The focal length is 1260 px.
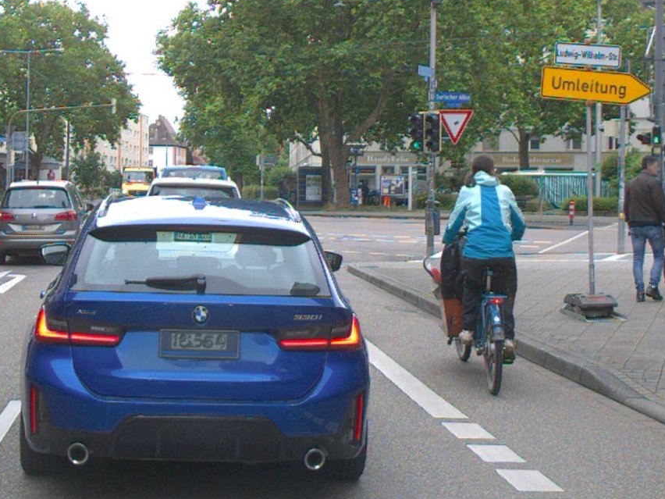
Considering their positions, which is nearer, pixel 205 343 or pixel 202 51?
pixel 205 343

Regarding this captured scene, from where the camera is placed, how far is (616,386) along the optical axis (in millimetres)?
10185

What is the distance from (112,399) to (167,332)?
0.38 meters

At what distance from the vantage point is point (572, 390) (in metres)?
10.2

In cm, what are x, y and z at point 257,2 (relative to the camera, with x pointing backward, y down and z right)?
(-6810, -1282, -406)

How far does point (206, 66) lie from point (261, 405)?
220 feet

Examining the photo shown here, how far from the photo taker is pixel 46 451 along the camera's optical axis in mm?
5719

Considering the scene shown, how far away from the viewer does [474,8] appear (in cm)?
6819

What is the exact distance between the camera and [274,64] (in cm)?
6854

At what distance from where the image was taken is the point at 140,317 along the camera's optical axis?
224 inches

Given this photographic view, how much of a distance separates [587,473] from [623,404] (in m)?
2.59

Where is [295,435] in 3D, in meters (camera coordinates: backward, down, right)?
(-5.70, 0.79, -0.17)

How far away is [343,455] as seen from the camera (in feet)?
19.7

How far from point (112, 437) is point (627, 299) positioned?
1172 cm

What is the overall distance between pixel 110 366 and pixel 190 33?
68.2 m

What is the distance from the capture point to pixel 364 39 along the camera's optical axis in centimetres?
7178

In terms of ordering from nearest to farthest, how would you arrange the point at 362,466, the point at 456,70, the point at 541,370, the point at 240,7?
1. the point at 362,466
2. the point at 541,370
3. the point at 456,70
4. the point at 240,7

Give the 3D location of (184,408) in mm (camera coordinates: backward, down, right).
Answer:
(-5679, 684, -668)

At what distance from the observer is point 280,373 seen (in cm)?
571

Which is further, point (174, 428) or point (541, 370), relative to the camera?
point (541, 370)

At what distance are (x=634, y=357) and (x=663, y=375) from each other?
2.41ft

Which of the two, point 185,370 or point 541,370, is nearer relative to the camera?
point 185,370

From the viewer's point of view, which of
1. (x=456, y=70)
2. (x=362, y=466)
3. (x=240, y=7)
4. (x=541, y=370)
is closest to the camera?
(x=362, y=466)
